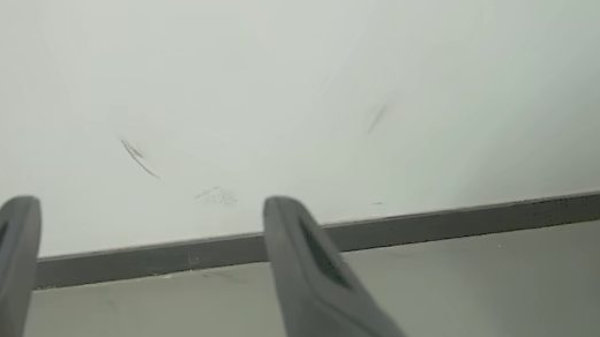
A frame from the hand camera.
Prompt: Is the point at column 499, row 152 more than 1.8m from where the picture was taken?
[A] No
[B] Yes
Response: A

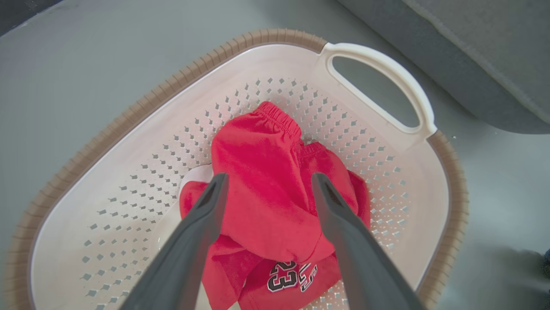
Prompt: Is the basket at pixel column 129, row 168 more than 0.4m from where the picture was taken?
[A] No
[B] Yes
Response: A

